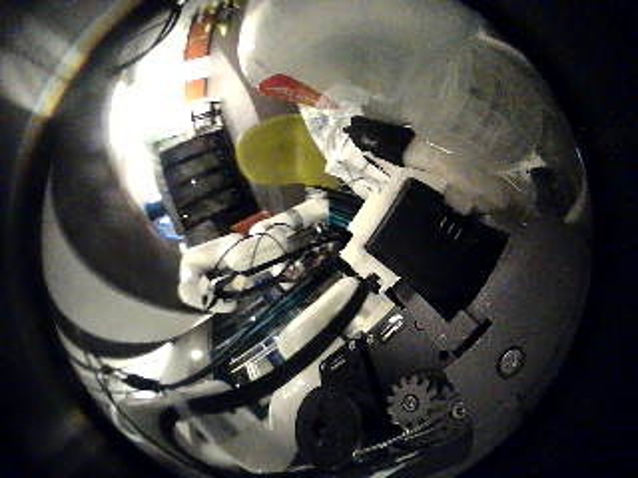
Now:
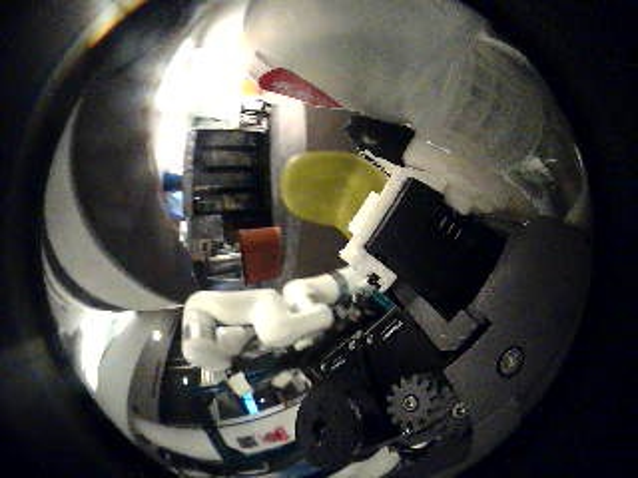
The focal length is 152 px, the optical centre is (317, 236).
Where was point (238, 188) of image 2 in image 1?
[215, 189]
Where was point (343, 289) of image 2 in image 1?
[298, 220]
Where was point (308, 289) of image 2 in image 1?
[265, 226]
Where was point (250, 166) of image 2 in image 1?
[218, 165]
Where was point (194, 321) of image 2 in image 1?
[186, 272]
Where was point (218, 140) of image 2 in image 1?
[181, 154]
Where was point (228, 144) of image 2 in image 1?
[191, 153]
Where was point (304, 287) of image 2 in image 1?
[262, 226]
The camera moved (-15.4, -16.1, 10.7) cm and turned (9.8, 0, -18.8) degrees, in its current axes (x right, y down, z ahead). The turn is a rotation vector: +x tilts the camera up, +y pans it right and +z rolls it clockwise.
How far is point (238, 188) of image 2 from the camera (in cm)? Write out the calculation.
In image 1: (215, 189)
Lens distortion: too large to triangulate
Estimated depth ≈ 292.7 cm
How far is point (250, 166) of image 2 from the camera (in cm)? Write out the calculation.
In image 1: (218, 165)
Lens distortion: too large to triangulate
Estimated depth ≈ 293.4 cm
